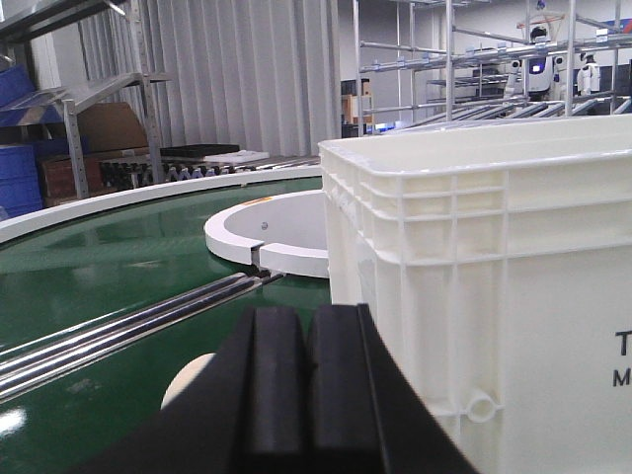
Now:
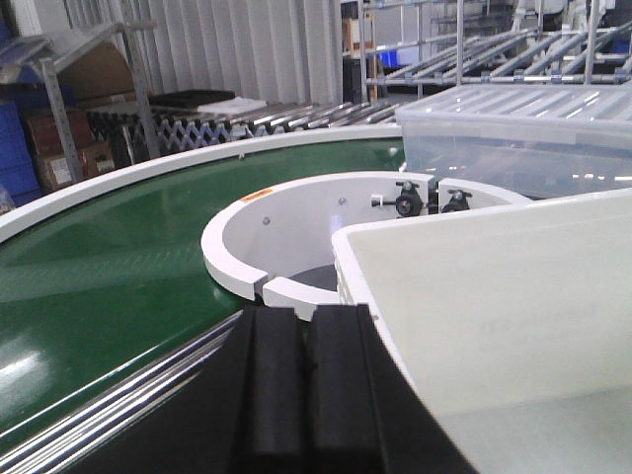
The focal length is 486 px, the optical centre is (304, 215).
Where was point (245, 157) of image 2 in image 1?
[247, 186]
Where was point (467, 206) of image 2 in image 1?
hidden
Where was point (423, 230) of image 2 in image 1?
[394, 144]
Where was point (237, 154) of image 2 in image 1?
[240, 183]
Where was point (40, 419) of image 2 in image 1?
[50, 338]
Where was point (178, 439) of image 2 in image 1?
on the gripper
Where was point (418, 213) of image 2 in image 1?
hidden
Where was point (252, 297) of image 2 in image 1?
[249, 262]
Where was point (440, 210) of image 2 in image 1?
hidden
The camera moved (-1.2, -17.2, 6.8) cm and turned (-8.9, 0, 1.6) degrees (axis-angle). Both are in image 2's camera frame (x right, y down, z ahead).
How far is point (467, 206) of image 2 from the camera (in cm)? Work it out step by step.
In image 1: hidden, so can't triangulate
Estimated depth: about 103.8 cm
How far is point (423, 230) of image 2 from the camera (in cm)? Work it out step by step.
In image 1: (394, 144)
Lens distortion: small
With the camera's turn undone = (394, 144) rotated by (8.9, 0, -1.6) degrees = (394, 62)
Shift in y = 62 - 230 = -168 px
Pixels from centre = 62 - 215 = -153 px
Depth = (focal length * move down - pixels from centre * move ahead) / shift = (486 * (-17.2) - (-153) * 6.8) / (-168) = (-8359.2 - (-1040.4)) / (-168) = -7318.8 / (-168) = 43.6 cm
